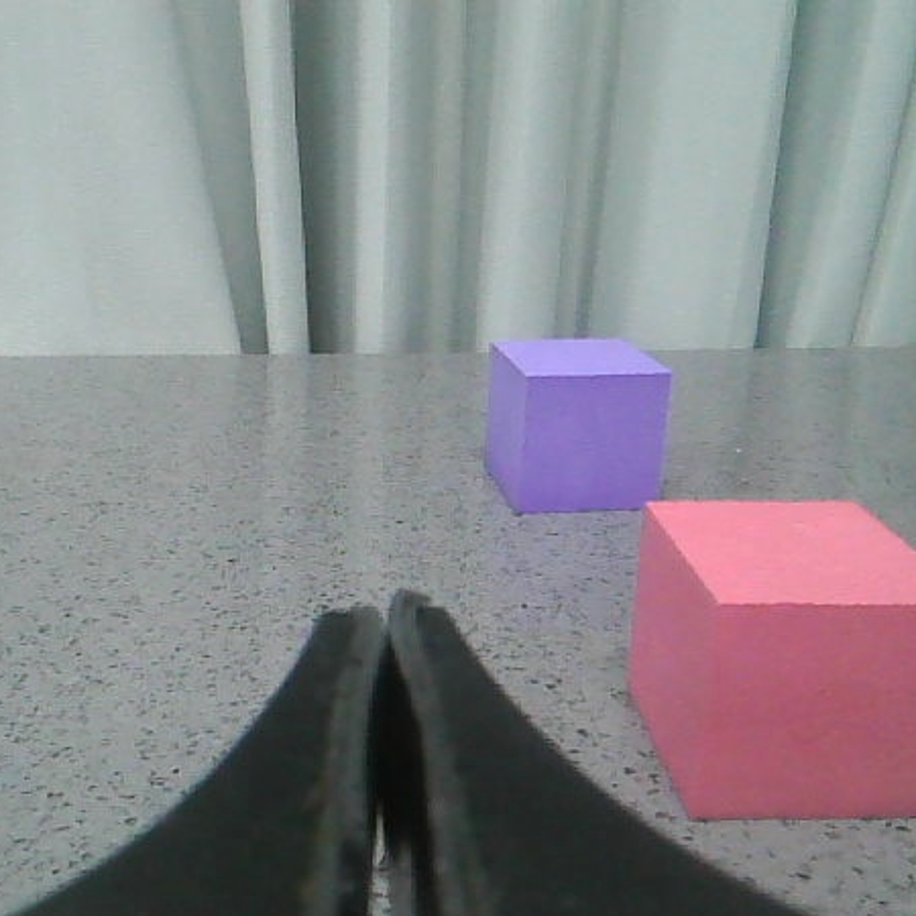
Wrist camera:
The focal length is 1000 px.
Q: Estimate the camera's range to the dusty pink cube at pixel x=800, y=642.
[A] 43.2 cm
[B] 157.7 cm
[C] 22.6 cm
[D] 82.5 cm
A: [C] 22.6 cm
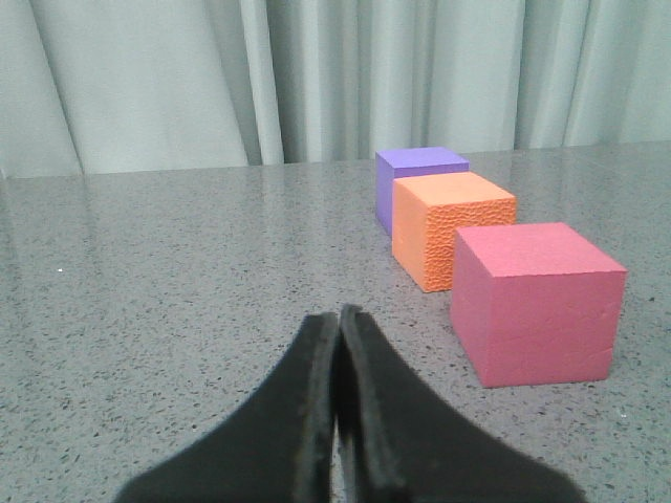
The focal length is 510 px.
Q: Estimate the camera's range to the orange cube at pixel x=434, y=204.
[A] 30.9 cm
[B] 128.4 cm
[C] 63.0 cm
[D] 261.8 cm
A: [A] 30.9 cm
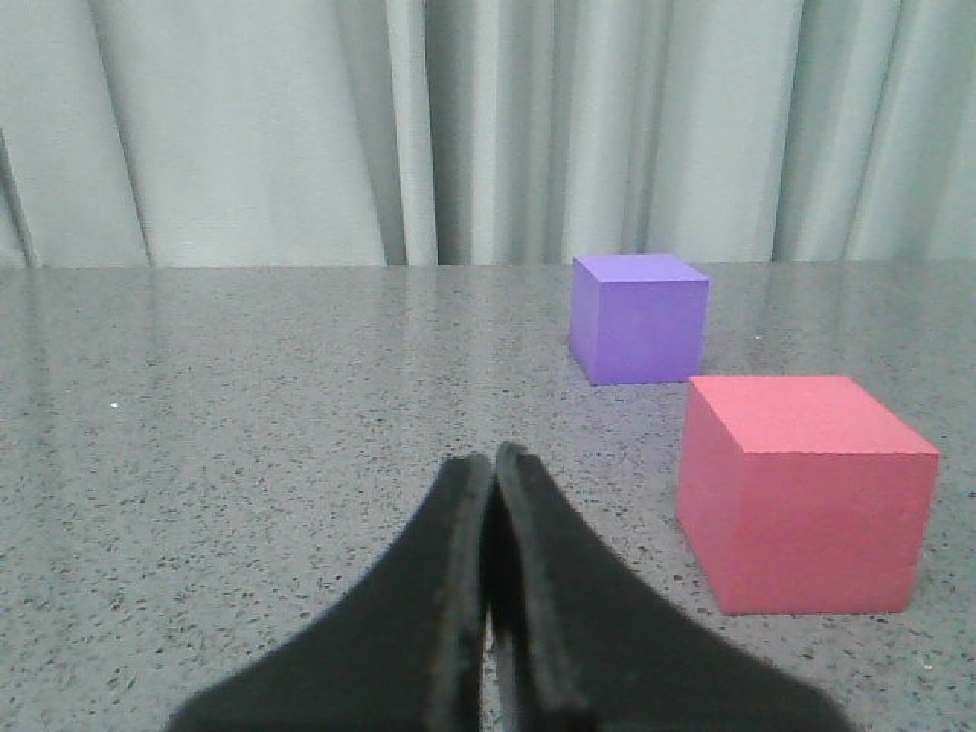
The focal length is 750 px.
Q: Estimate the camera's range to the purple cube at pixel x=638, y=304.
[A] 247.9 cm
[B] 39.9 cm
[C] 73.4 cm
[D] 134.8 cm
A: [B] 39.9 cm
